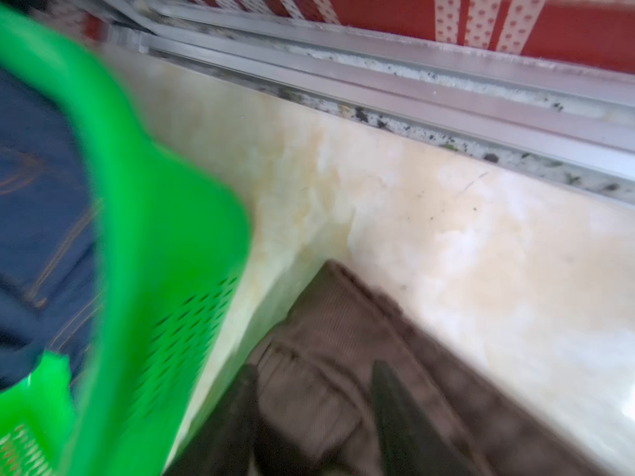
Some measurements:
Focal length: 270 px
| camera-to-spot at pixel column 224, row 378 distance | 0.176 meters |
| camera-to-spot at pixel column 151, row 23 distance | 0.236 meters |
| camera-to-spot at pixel column 427, row 362 distance | 0.123 meters |
| camera-to-spot at pixel column 626, row 402 distance | 0.102 meters |
| camera-to-spot at pixel column 501, row 217 distance | 0.116 meters |
| camera-to-spot at pixel column 566, row 374 distance | 0.108 meters |
| distance between the spot at pixel column 224, row 378 and the spot at pixel column 626, row 402 | 0.193 meters |
